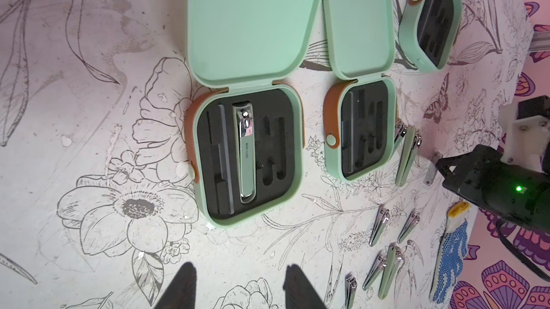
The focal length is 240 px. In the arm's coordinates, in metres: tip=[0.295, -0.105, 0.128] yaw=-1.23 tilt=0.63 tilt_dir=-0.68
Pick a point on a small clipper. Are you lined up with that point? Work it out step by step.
Small clipper: at (243, 111)
Spot straight below the gripper: (164, 187)
Offset right in the picture ≈ 0.062 m
Offset up in the picture ≈ 0.055 m
Picture right, in the arm's axes = (cos(yaw), sin(yaw)) = (cos(-1.23), sin(-1.23)) = (0.334, -0.942)
Picture up, in the arm's axes = (-sin(yaw), cos(yaw)) = (0.942, 0.334)
Move = offset right · picture right + offset up · picture up = 0.062 · (0.334, -0.942) + 0.055 · (0.942, 0.334) = (0.073, -0.040) m
Goal = tip + move = (0.295, -0.105) + (0.073, -0.040) = (0.368, -0.145) m
Length of the move = √(0.073² + (-0.040)²) = 0.083 m
Lined up (within 0.02 m)? 0.083 ≥ 0.02, so no
